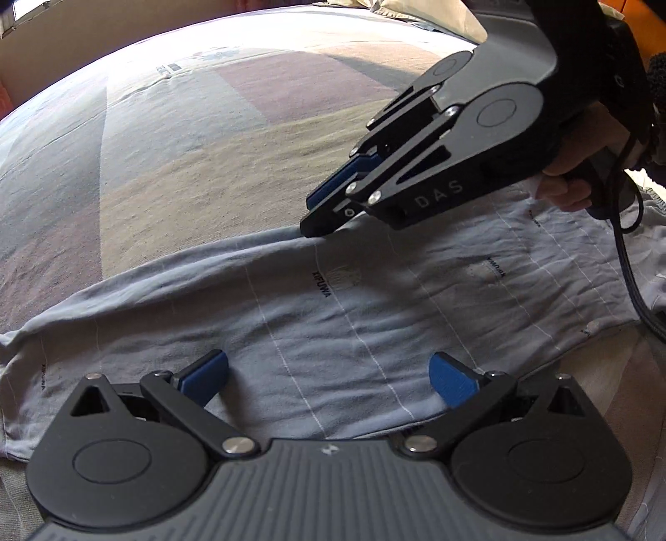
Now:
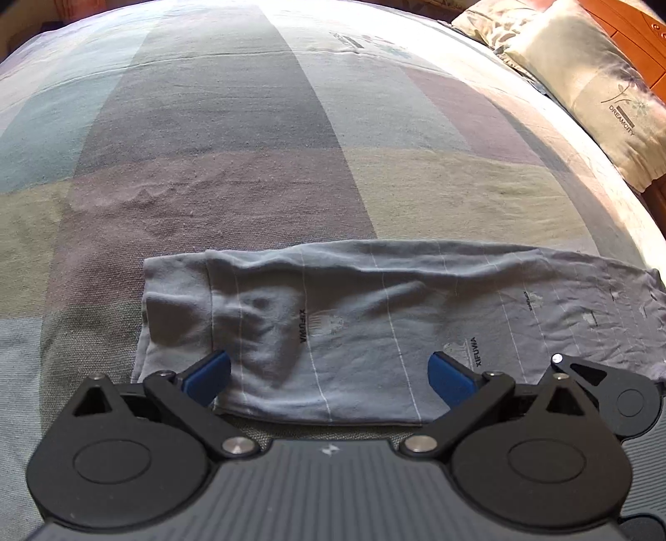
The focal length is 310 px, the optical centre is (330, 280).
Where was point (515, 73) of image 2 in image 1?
[393, 22]
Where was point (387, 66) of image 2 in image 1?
[197, 76]
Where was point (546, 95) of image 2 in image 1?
[435, 30]
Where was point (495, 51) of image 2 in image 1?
[372, 9]
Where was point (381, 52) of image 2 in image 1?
[200, 63]
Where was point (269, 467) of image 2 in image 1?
on the gripper
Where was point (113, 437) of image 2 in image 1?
on the gripper
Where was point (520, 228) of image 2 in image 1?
hidden
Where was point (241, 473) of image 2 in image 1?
on the gripper
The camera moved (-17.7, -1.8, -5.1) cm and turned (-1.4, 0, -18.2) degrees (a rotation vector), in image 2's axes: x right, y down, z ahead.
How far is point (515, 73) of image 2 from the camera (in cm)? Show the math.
Match in image 1: (393, 22)
Lens distortion: too large to triangulate
Depth by eye ~ 72.1 cm
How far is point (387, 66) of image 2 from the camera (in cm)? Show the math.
Match in image 1: (197, 76)
Lens distortion: too large to triangulate
Depth by eye ~ 39.0 cm
